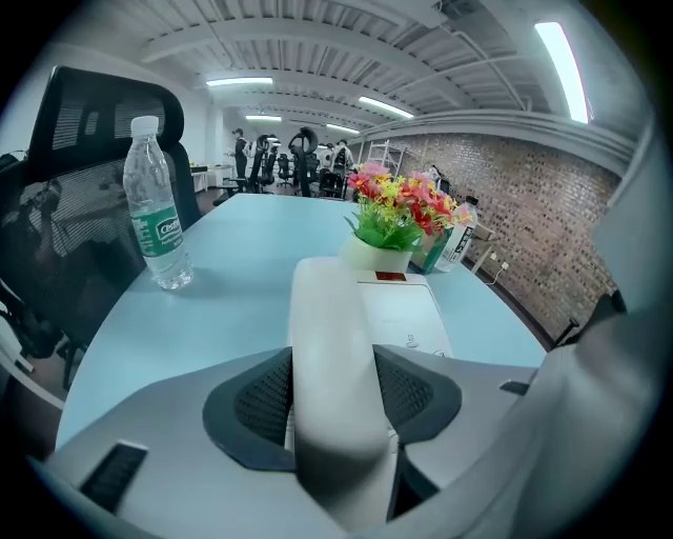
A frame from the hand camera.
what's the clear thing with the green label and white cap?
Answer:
It's a plastic water bottle.
What is the depth value of the handset located at (332, 337)?
Answer:
roughly 10.0 centimeters
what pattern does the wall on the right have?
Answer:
Brick pattern
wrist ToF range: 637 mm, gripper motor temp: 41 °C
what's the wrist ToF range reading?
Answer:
The wrist ToF range reads 637 mm.
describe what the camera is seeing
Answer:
A gripper holds a long white object over a light blue table with a water bottle and a pot of colourful flowers, in a large room with office chairs and a brick wall.
